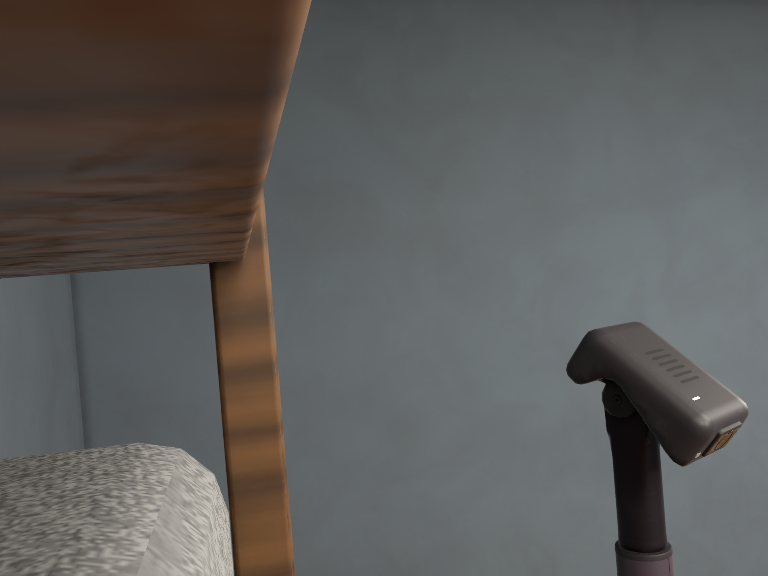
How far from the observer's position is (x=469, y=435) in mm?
2829

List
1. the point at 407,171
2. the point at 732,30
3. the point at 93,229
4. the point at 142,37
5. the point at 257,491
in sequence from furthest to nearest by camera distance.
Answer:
1. the point at 732,30
2. the point at 407,171
3. the point at 257,491
4. the point at 93,229
5. the point at 142,37

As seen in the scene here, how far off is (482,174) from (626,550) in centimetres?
229.2

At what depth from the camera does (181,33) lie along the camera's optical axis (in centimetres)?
6.9

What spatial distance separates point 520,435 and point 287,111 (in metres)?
1.568

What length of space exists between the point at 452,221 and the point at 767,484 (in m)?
1.812

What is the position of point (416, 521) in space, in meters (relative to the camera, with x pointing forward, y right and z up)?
(2.781, 0.127, -0.910)

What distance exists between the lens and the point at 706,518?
119.75 inches

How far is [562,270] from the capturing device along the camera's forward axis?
291.9 cm

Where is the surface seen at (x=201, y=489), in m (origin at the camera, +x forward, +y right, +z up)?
(0.391, -0.100, -0.110)

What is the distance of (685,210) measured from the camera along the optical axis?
9.965 ft

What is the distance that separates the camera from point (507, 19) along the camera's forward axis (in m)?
2.881

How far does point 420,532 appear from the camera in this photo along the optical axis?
109.62 inches

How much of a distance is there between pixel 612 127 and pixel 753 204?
0.736m

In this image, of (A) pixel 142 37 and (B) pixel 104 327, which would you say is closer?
(A) pixel 142 37

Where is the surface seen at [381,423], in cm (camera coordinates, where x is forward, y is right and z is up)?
(275.7, -1.0, -52.4)

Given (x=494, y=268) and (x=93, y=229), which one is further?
(x=494, y=268)

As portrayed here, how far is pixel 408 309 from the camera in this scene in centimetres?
278.4

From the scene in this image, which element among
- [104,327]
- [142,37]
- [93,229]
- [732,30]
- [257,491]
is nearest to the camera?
[142,37]

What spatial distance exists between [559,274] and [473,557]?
1.184m

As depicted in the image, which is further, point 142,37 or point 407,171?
point 407,171

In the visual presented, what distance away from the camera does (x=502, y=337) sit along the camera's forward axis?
2862 mm

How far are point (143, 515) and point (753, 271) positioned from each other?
10.776 feet
